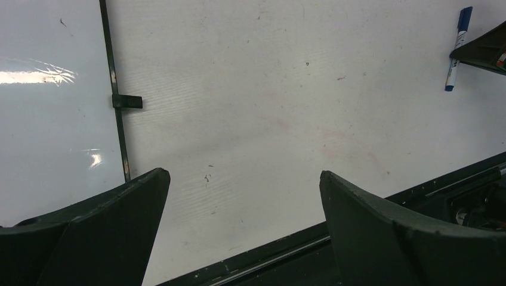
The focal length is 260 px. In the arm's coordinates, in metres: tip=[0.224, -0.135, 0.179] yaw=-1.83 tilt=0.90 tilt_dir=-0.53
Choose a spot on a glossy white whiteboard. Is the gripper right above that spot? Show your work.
Glossy white whiteboard: pixel (60, 156)
Going straight down, the gripper lands at: (203, 155)
Error right in the image ≈ -0.149 m
Error up in the image ≈ 0.001 m
Image right, in the arm's axes = (cos(yaw), sin(yaw)) = (cos(-1.83), sin(-1.83)) = (-0.256, -0.967)
Image up, in the arm's axes = (-sin(yaw), cos(yaw)) = (0.967, -0.256)
Move = error right * image right + error up * image up = -0.149 * (-0.256, -0.967) + 0.001 * (0.967, -0.256) = (0.039, 0.144) m
New position = tip + move = (0.224, -0.135) + (0.039, 0.144) = (0.263, 0.009) m
Length of the move = sqrt(0.039^2 + 0.144^2) = 0.149 m
Lined up (within 0.02 m)? 0.149 >= 0.02, so no
